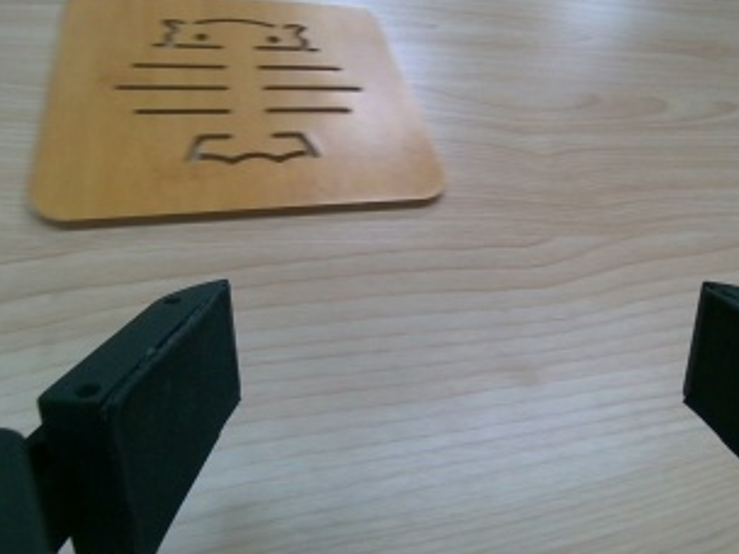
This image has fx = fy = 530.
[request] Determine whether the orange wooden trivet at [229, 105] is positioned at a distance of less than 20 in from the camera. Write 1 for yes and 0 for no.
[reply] 1
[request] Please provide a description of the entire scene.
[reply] A flat, light brown wooden board with rounded corners lies on a pale wood-grain surface, and slots cut into it form a simple animal-like design. Two dark gripper fingers extend into view from the lower left and the right edge. The surface between the fingers is empty.
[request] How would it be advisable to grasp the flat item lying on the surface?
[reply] Grip it gently by an edge.
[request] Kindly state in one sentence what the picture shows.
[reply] The picture shows two dark gripper fingers over a pale wood-grain surface on which a flat wooden board with a cut-out design is lying.
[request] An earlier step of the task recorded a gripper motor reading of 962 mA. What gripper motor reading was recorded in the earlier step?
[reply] The recorded gripper motor reading was 962 mA.
